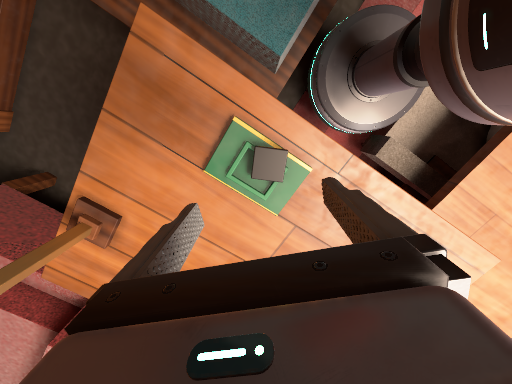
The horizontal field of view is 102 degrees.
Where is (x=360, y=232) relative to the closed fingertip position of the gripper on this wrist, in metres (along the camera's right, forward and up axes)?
(0.051, -0.076, -0.011)

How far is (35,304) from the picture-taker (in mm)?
750

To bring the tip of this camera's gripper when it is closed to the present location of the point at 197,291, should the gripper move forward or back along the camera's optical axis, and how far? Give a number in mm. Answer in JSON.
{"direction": "back", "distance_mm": 120}

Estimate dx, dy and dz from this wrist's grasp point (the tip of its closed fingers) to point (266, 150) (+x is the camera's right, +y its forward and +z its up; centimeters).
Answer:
(1.2, 12.8, 7.3)

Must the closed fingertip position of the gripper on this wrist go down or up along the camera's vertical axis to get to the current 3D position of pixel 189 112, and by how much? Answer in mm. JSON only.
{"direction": "up", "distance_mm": 135}

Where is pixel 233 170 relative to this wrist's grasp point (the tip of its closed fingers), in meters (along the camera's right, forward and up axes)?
(-0.040, 0.149, 0.045)

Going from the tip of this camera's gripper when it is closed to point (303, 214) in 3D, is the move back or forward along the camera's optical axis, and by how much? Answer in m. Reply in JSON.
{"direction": "forward", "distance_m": 0.194}

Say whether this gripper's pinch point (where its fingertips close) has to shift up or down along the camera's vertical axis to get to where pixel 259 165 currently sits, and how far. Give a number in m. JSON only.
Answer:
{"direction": "up", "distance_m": 0.051}

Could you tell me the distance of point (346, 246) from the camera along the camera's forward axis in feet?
0.232

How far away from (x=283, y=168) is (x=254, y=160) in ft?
0.154

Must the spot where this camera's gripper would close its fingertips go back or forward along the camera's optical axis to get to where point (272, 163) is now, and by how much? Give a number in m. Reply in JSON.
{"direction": "forward", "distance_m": 0.134}

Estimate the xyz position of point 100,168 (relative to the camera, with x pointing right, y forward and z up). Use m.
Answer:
(-0.270, 0.359, 0.041)

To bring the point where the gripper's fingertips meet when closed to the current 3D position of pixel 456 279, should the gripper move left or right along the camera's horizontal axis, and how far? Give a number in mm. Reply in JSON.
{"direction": "right", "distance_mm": 58}

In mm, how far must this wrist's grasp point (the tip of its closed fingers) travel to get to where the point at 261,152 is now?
147

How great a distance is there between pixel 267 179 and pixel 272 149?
4.8cm

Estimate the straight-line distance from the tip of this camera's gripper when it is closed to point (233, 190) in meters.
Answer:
0.187

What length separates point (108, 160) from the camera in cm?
35.4

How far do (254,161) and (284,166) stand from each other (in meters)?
0.047

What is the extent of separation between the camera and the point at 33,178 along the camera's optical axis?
108.8 centimetres

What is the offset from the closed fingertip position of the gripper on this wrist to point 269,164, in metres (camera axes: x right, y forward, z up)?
(0.017, 0.135, 0.053)
